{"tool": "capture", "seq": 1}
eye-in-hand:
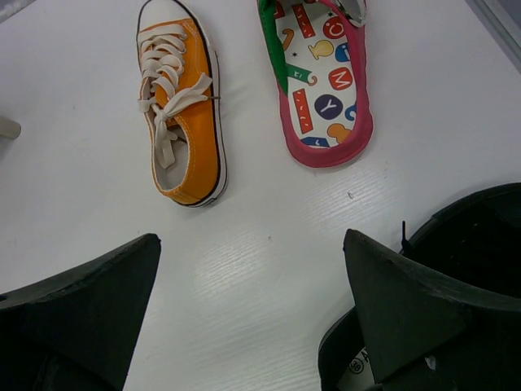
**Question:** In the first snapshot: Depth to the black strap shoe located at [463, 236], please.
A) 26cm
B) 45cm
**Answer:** A) 26cm

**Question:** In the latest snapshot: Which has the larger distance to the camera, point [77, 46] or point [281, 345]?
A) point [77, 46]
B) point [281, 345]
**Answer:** A) point [77, 46]

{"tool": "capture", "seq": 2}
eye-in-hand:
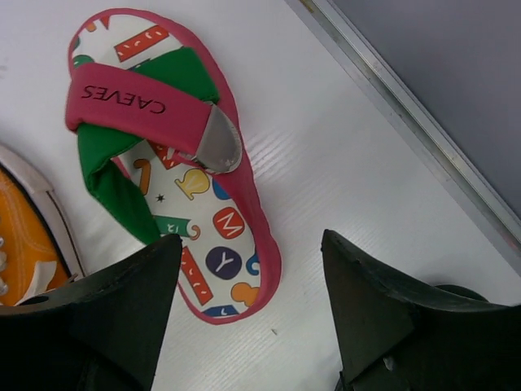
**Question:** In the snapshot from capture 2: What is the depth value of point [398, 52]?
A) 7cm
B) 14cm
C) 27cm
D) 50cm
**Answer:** C) 27cm

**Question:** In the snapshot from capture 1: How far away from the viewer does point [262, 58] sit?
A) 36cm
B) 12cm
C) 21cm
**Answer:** A) 36cm

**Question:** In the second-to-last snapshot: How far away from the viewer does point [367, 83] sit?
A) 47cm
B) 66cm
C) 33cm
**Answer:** C) 33cm

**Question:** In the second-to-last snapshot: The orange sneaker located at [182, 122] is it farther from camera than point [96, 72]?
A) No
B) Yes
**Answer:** A) No

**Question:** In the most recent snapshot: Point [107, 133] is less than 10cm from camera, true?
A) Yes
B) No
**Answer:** B) No

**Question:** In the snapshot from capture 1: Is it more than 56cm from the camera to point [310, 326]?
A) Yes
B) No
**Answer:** B) No

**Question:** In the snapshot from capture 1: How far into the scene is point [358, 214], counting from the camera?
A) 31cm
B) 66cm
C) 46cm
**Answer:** A) 31cm

